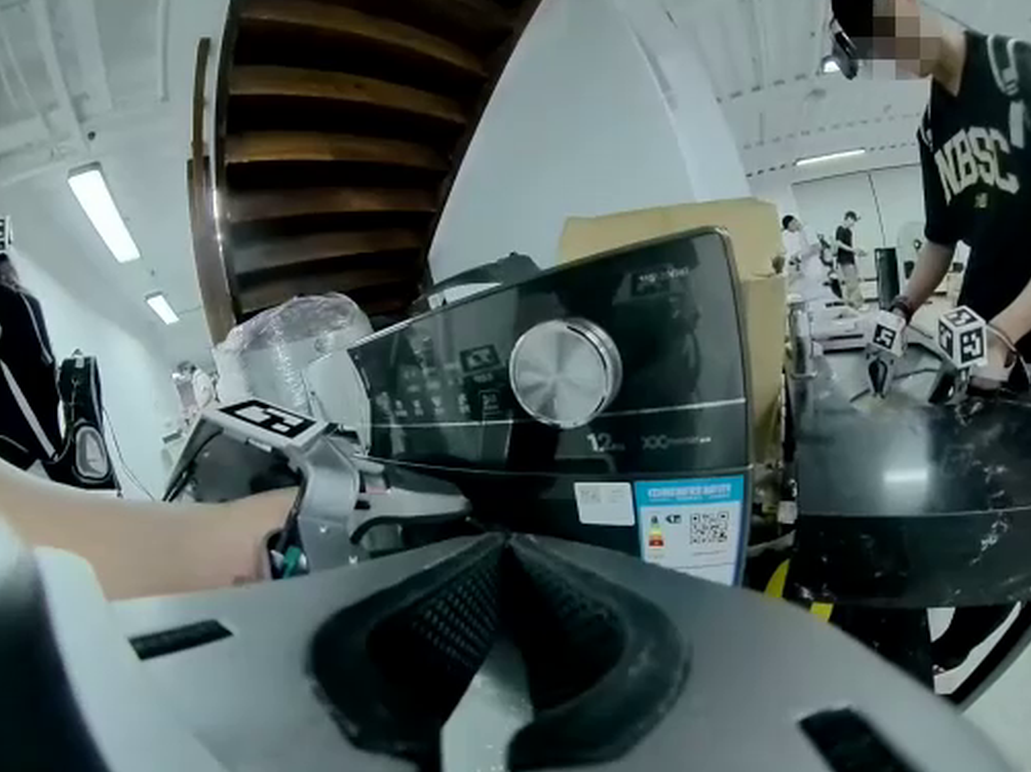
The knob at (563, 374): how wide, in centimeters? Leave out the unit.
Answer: 6.5
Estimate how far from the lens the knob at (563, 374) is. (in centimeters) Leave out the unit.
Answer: 17.2
